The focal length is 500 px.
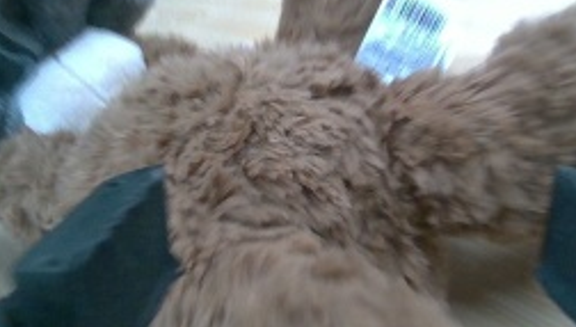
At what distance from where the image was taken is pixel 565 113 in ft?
0.519

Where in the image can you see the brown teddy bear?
(309, 165)

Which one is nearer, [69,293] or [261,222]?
[69,293]

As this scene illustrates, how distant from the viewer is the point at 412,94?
177 millimetres

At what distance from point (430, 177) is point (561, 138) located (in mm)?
44

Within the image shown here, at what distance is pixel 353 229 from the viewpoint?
6.13 inches

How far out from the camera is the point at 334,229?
152 millimetres

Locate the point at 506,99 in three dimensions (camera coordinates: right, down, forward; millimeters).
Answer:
(74, -22, 165)

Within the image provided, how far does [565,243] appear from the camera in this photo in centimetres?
8.4

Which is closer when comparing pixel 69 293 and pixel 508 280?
pixel 69 293

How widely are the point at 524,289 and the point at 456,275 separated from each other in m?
0.027

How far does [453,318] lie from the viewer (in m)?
0.192

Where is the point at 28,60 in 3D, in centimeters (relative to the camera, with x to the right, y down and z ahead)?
(-12.8, -5.1, 25.1)

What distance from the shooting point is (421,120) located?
169mm

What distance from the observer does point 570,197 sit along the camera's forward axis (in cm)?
8.3

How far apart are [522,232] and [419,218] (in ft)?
0.118

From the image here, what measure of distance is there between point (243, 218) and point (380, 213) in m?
0.046
